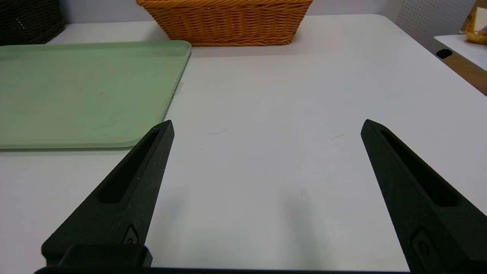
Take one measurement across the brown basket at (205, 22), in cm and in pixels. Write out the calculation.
Physical span ≈ 24.1 cm
Opposite edges: (157, 23), (299, 23)
Span in pixels = 299 − 157 = 142 px
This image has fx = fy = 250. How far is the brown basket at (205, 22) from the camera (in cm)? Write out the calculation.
Distance = focal length × physical span ÷ span in pixels = 250 × 24.1 ÷ 142 = 42.4 cm
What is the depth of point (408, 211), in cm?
8.8
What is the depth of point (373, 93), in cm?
32.4
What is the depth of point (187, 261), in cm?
17.1
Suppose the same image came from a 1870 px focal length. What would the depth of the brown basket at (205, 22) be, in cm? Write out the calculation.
Distance = focal length × physical span ÷ span in pixels = 1870 × 24.1 ÷ 142 = 317.4 cm
